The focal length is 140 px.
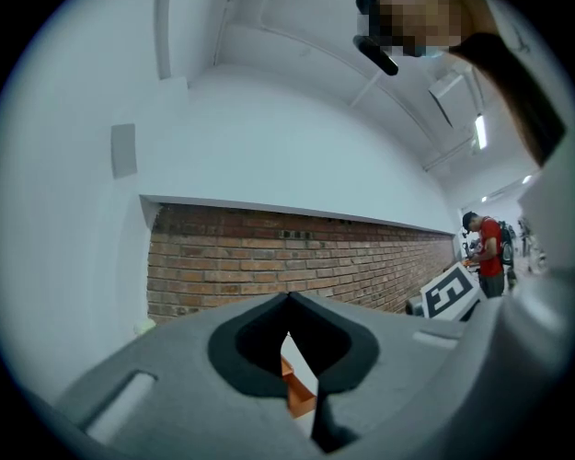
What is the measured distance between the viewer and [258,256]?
713mm

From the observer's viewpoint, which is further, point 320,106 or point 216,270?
point 320,106

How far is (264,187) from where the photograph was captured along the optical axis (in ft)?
2.157

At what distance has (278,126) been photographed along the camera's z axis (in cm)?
80.3

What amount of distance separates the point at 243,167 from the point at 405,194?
66.53 inches

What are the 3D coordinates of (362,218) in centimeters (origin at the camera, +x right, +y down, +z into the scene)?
(53.0, -7.9, 90.3)

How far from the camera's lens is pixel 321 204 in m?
0.760

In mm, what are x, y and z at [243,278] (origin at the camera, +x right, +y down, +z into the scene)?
(-220, 241, 657)

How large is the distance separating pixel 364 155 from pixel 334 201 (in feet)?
2.475

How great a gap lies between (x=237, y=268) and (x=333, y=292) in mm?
590

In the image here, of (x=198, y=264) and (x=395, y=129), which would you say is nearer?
(x=198, y=264)

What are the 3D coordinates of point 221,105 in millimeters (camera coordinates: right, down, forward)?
(-445, -831, 683)

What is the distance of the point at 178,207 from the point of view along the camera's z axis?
61.7 cm

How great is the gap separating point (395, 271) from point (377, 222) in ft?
1.852

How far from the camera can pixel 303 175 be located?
76.3cm

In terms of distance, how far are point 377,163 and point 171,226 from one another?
1.743 metres

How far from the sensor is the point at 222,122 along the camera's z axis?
2.155 ft

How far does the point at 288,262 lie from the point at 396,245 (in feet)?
3.924

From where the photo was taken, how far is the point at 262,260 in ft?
2.343

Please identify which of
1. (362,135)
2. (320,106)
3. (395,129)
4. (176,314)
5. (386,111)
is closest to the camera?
(176,314)

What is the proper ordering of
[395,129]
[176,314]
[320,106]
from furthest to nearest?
1. [395,129]
2. [320,106]
3. [176,314]

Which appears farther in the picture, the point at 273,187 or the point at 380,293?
the point at 380,293

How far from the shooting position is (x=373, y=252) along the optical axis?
1.034 m
